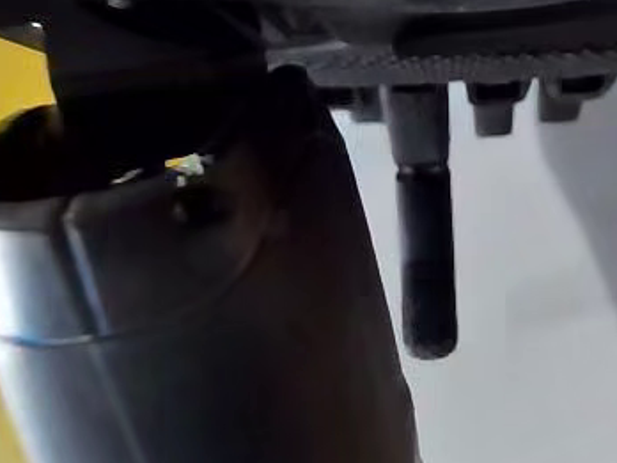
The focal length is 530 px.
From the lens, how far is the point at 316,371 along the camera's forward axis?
0.075 m

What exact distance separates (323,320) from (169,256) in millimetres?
22

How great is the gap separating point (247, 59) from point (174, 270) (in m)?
0.028

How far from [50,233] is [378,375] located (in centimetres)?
4.7

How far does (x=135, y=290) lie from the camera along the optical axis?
67 millimetres

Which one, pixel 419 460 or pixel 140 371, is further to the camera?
pixel 419 460

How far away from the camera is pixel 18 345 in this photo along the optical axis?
2.94 inches

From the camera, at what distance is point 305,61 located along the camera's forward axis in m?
0.083

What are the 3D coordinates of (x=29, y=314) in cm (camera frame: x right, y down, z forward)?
(-3.2, 0.9, 7.2)

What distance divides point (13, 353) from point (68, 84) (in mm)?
34

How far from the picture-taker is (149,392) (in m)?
0.071

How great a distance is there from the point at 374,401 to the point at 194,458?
0.082ft

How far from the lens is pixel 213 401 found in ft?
0.234

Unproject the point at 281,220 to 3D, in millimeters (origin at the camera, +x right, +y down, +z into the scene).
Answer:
(-3, -1, 72)

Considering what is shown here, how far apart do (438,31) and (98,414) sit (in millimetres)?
64

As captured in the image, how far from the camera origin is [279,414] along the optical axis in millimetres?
73

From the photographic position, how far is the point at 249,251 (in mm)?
69

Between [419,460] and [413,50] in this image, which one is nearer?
[413,50]

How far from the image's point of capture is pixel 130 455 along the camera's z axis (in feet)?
0.246

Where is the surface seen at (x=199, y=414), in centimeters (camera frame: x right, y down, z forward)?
(-1.3, 2.2, 7.2)
